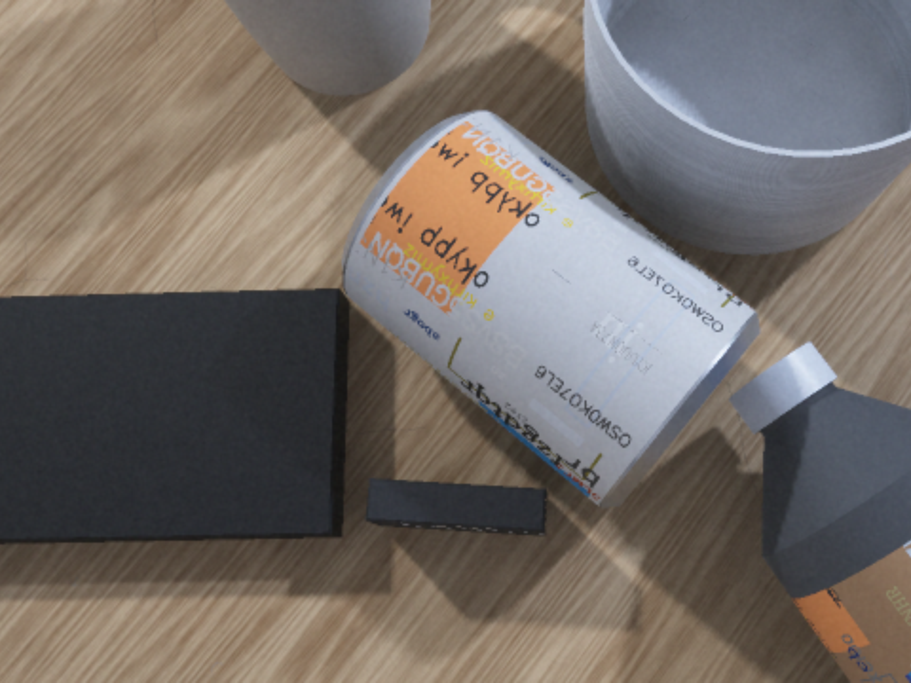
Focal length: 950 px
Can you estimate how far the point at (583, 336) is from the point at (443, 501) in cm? 7.3
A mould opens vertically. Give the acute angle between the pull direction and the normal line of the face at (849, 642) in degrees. 68
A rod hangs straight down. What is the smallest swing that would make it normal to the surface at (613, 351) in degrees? 10
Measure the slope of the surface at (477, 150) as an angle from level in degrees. 25
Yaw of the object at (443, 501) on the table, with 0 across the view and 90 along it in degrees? 5
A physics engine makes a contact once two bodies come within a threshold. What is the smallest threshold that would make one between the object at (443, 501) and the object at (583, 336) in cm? 0.6
